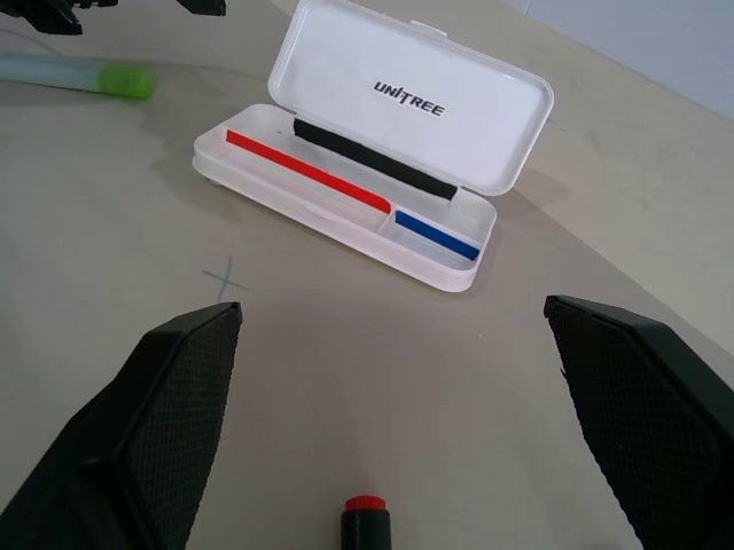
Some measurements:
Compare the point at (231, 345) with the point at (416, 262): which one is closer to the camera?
Looks like the point at (231, 345).
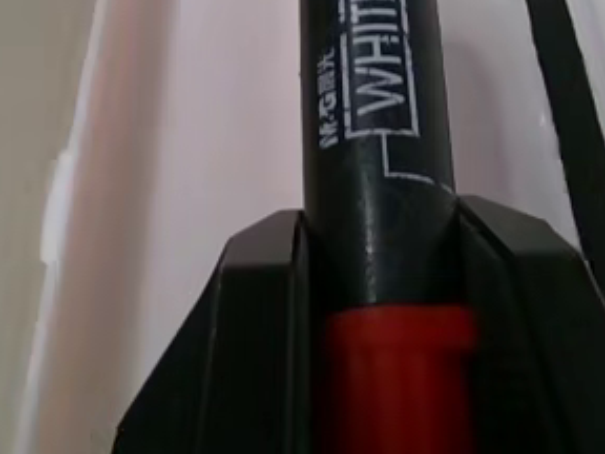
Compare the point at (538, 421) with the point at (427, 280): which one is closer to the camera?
Looks like the point at (538, 421).
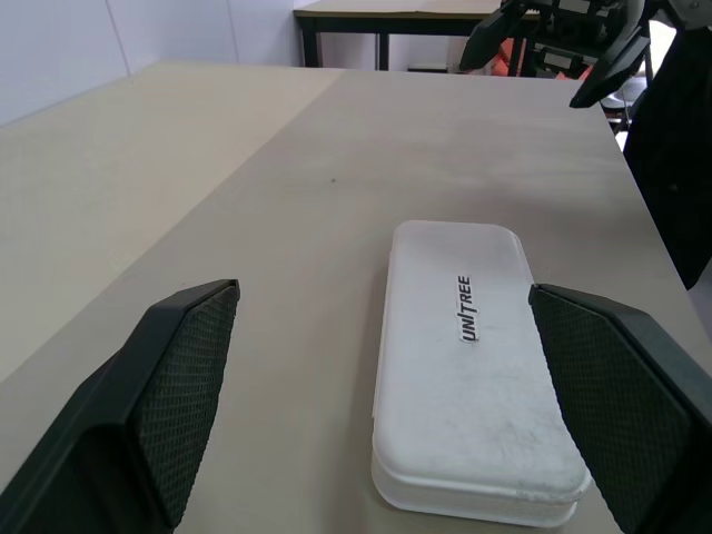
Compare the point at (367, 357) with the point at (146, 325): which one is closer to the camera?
Looks like the point at (146, 325).
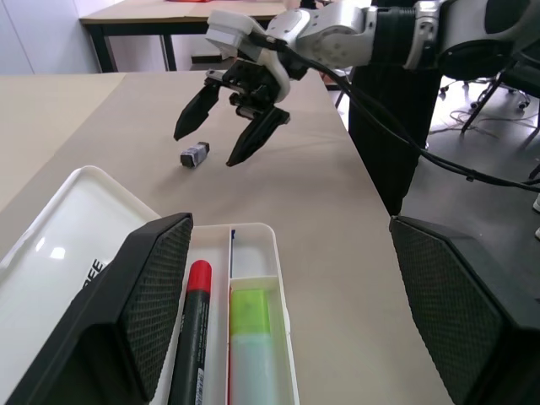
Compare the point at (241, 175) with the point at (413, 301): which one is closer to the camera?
Looks like the point at (413, 301).
